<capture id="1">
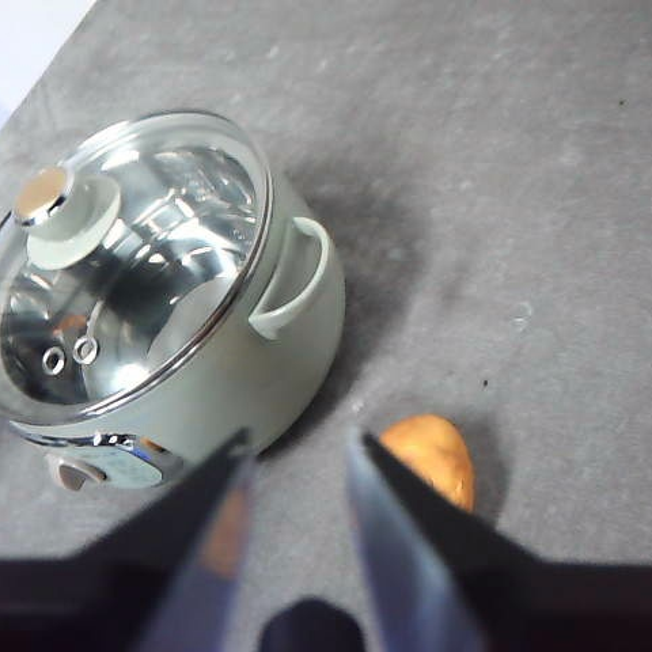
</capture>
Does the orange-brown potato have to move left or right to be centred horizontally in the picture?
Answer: left
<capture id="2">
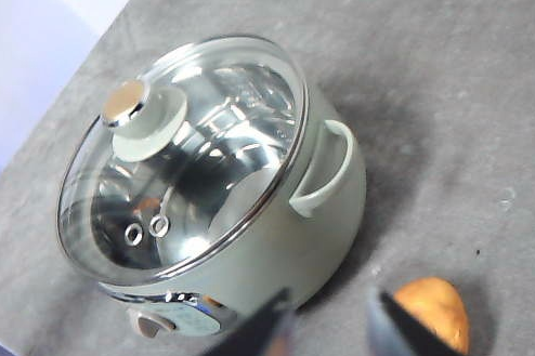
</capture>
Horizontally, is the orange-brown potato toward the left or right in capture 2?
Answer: right
